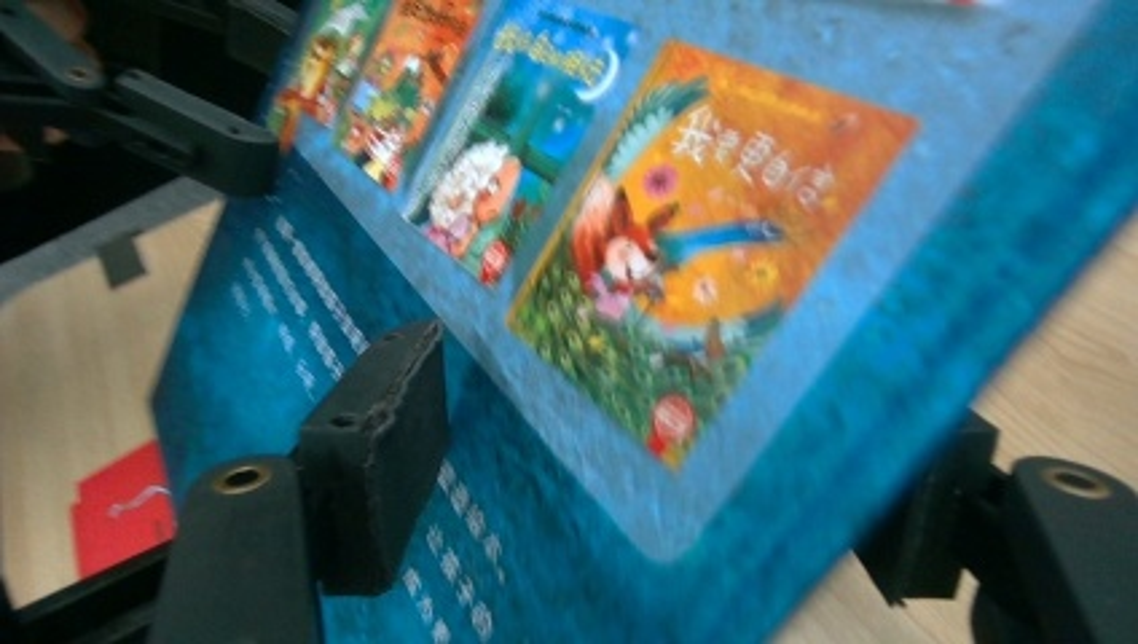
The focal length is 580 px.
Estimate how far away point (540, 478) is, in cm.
10.4
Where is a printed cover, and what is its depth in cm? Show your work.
Pixel: (742, 167)
Endpoints: (584, 387), (794, 82)
Size in the image = √((794 − 584)² + (387 − 82)²) = 370 px
Real size ≈ 5.9 cm
Distance = focal length × real size ÷ size in the image = 580 × 5.9 ÷ 370 = 9.2 cm
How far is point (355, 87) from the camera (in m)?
0.162
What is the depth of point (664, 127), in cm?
10.3
